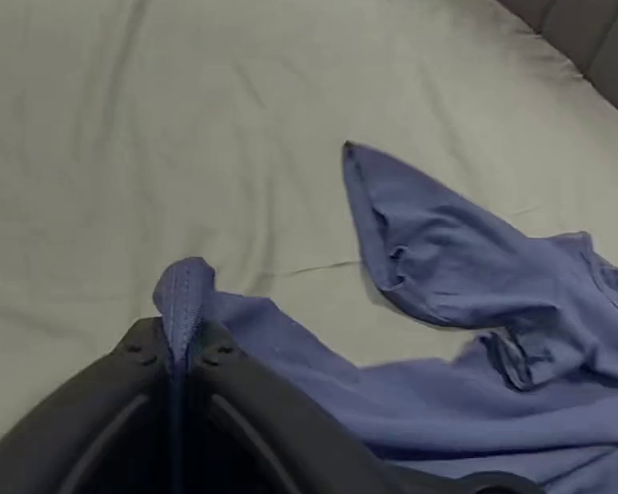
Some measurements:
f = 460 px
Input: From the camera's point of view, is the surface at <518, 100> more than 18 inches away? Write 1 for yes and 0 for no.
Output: 1
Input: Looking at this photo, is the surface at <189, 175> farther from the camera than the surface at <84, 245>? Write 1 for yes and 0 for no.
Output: 1
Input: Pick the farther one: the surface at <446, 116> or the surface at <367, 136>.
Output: surface at <446, 116>
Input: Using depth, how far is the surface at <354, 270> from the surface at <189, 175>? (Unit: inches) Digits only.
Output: 5.5
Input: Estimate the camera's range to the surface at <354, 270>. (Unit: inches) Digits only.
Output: 13.2
